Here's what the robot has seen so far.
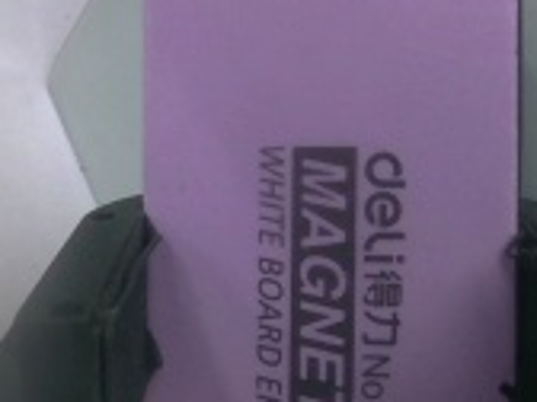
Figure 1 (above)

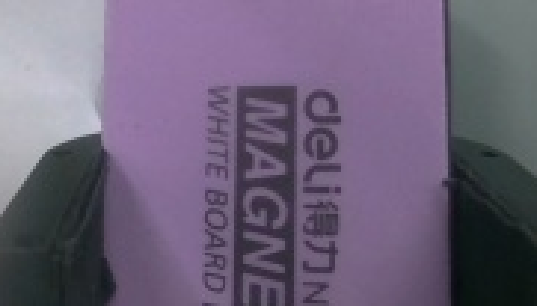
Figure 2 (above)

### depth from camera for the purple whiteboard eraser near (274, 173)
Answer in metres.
0.080

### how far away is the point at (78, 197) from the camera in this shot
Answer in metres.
0.076

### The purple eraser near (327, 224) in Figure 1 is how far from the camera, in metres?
0.080

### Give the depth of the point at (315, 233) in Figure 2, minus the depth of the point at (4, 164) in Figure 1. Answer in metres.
-0.108

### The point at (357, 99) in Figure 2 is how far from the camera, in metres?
0.080

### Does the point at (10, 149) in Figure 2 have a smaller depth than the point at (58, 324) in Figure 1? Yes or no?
no

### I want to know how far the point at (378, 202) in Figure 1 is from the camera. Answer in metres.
0.079

